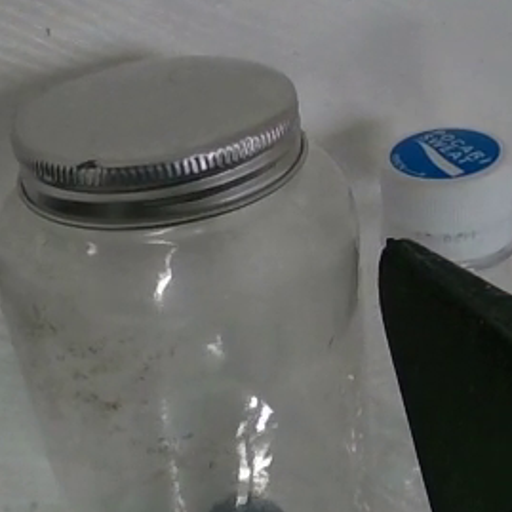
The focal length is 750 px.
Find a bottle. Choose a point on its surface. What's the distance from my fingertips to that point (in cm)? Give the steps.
Where the fingertips would meet: pixel (155, 253), depth ≈ 14.9 cm
Bottle: pixel (198, 176), depth ≈ 13.6 cm
Ahead = object depth - fingertip depth = 13.6 - 14.9 = -1.3 cm
Right of the fingertips ≈ 0.8 cm
Down from the fingertips ≈ -1.6 cm
Distance = √(ahead² + right² + down²) = √((-1.3)² + 0.8² + (-1.6)²) = 2.2 cm
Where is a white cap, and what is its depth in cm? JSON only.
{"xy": [448, 179], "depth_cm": 16.3}
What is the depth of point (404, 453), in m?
0.205
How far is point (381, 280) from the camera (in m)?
0.148
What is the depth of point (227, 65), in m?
0.172
